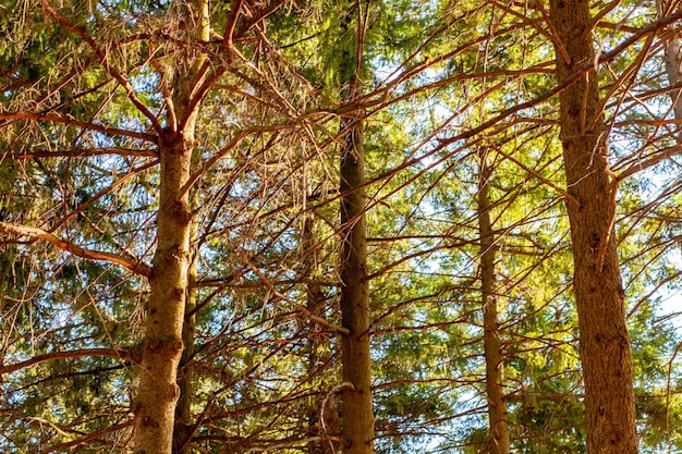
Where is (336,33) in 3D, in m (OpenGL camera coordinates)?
(-0.04, 1.58, -6.21)

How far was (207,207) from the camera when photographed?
153 inches

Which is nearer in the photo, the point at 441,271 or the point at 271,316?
the point at 271,316

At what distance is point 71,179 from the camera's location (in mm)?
6055

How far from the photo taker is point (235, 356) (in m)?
7.17

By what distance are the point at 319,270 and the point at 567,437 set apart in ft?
14.0

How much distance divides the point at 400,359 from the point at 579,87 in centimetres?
482

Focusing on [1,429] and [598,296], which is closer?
[598,296]

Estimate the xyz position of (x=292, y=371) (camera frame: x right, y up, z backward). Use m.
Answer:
(-0.60, -1.80, -9.45)

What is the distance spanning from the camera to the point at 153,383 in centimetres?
374

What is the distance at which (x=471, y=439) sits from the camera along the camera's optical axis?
29.1 feet

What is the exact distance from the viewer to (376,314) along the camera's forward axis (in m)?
8.36

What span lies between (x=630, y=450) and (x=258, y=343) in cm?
330

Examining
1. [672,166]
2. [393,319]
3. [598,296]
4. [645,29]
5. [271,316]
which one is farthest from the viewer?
[672,166]

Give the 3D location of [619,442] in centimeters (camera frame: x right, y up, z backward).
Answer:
(116, -90, -318)

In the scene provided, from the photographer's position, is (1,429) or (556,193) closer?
(1,429)

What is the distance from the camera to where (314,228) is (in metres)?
6.48

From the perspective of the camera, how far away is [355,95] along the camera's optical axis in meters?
5.36

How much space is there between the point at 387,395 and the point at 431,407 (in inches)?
28.4

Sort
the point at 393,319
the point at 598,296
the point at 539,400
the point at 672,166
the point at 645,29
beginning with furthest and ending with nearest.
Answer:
the point at 539,400 → the point at 672,166 → the point at 393,319 → the point at 598,296 → the point at 645,29

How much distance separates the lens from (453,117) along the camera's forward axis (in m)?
3.63

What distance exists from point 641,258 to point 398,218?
3048 mm

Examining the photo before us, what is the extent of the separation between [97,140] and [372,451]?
10.1 feet
